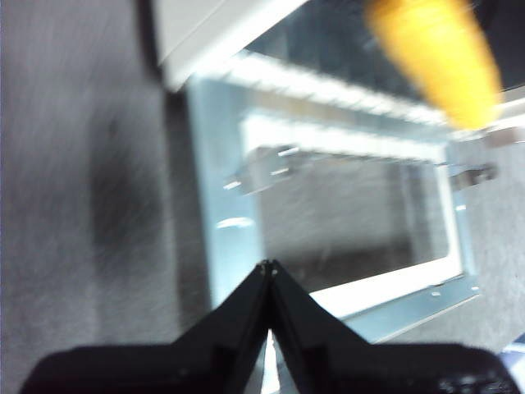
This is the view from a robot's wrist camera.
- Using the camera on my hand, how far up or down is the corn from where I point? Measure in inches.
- Up: 3.2 in.
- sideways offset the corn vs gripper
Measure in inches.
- Right: 4.0 in.
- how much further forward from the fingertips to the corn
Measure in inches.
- 5.8 in.
